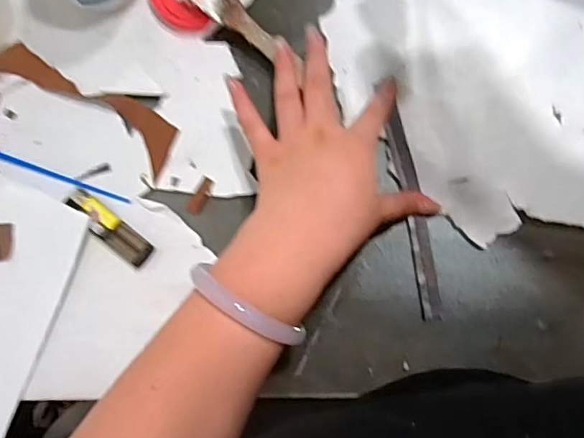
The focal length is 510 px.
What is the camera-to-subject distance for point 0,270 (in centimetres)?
43.9

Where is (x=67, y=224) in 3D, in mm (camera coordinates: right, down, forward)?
(-179, 8, 431)

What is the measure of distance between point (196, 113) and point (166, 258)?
4.85 inches

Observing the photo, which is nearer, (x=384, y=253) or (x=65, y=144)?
(x=384, y=253)

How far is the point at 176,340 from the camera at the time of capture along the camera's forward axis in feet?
1.019

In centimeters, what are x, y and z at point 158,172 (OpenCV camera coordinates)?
(-10.9, -3.6, 44.4)

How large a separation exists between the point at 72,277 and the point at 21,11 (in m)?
0.231

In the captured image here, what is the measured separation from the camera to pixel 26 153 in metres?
0.460

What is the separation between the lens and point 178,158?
441 millimetres

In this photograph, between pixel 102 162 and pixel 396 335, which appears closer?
pixel 396 335

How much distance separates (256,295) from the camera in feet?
1.010

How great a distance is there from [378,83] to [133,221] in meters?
0.231

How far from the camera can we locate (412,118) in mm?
423

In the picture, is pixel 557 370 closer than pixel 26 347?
Yes

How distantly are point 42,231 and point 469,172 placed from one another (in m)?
0.350

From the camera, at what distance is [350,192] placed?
34.0 centimetres

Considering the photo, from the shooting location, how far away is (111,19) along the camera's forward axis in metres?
0.464

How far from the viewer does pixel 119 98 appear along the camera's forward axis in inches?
17.96

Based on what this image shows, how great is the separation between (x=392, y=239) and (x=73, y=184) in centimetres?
26.8

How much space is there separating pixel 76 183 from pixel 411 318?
299 millimetres

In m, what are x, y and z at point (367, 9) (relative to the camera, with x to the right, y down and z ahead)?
(0.065, -0.171, 0.446)
